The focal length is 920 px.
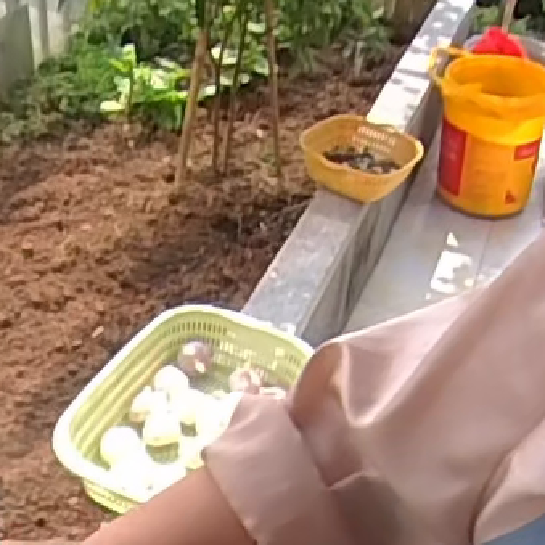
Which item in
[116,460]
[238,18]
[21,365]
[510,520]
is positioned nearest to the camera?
[510,520]

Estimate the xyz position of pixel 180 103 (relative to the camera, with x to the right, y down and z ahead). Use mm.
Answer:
(-211, -390, 2118)

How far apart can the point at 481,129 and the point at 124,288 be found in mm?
969

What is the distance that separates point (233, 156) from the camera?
2.038m

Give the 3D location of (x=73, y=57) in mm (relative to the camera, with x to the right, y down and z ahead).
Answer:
(-488, -529, 2260)

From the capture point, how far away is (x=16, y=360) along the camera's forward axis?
1523 millimetres

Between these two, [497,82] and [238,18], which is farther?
[497,82]

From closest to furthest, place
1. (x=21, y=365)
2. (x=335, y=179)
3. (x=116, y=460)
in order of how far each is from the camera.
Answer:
1. (x=116, y=460)
2. (x=21, y=365)
3. (x=335, y=179)

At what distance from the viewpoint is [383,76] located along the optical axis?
7.761 feet

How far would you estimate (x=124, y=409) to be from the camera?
4.038ft

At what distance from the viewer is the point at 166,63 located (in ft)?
7.077

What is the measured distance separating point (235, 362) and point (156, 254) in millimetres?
491

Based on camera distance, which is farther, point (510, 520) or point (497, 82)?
point (497, 82)

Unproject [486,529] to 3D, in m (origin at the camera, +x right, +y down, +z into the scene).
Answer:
(0.077, 0.093, 0.328)

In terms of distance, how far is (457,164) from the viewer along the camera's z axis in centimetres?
223.7

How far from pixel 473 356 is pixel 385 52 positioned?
81.88 inches

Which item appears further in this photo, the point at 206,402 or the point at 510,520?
the point at 206,402

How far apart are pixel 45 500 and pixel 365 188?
781mm

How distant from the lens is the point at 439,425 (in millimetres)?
349

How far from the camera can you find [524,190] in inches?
87.22

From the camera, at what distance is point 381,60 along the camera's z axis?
7.675 feet

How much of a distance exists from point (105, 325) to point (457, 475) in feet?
4.291

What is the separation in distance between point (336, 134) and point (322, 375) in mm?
1430
